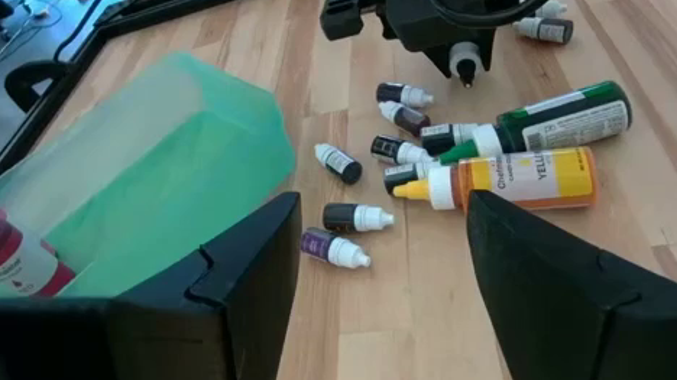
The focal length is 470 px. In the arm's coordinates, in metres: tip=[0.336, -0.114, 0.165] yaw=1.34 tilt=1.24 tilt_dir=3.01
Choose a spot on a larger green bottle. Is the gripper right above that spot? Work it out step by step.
Larger green bottle: at (566, 117)
Where the gripper would land: below the image
Error right in the image: about 0.097 m
Error up in the image: about 0.159 m
Image right, in the arm's axes = (cos(yaw), sin(yaw)) = (cos(1.34), sin(1.34)) = (0.229, 0.973)
Image up, in the arm's axes = (-sin(yaw), cos(yaw)) = (-0.973, 0.229)
Move = error right * image right + error up * image up = 0.097 * (0.229, 0.973) + 0.159 * (-0.973, 0.229) = (-0.132, 0.131) m
New position = tip + move = (0.336, -0.114) + (-0.132, 0.131) = (0.204, 0.017) m
Length of the move = sqrt((-0.132)^2 + 0.131^2) = 0.186 m
Lined up (within 0.02 m)? 0.186 >= 0.02, so no
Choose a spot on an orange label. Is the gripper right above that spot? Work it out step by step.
Orange label: at (514, 181)
Where the gripper would land: below the image
Error right in the image: about 0.054 m
Error up in the image: about 0.120 m
Image right, in the arm's axes = (cos(yaw), sin(yaw)) = (cos(1.34), sin(1.34)) = (0.229, 0.973)
Image up, in the arm's axes = (-sin(yaw), cos(yaw)) = (-0.973, 0.229)
Move = error right * image right + error up * image up = 0.054 * (0.229, 0.973) + 0.120 * (-0.973, 0.229) = (-0.104, 0.080) m
New position = tip + move = (0.336, -0.114) + (-0.104, 0.080) = (0.232, -0.034) m
Length of the move = sqrt((-0.104)^2 + 0.080^2) = 0.131 m
Lined up (within 0.02 m)? 0.131 >= 0.02, so no
